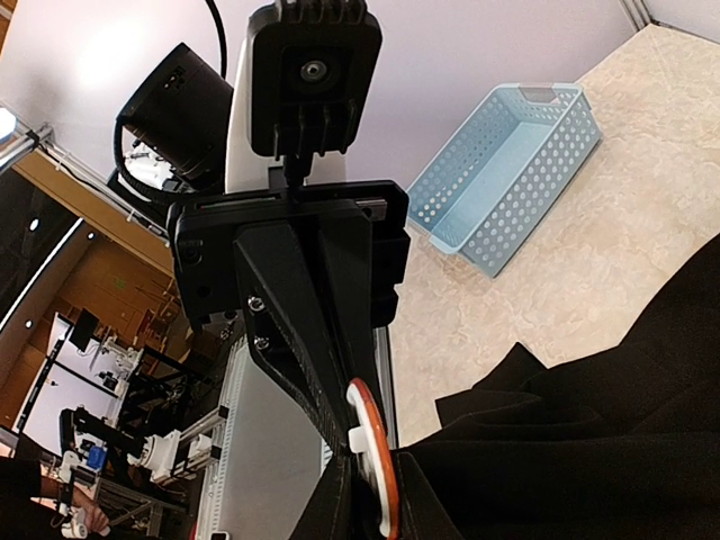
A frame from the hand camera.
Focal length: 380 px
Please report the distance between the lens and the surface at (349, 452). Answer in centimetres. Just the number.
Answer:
9.4
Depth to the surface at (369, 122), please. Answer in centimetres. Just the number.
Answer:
65.5
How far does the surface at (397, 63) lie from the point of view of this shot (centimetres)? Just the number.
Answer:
58.7
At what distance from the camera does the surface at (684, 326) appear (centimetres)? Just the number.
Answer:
24.3
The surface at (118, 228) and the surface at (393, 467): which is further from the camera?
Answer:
surface at (118, 228)
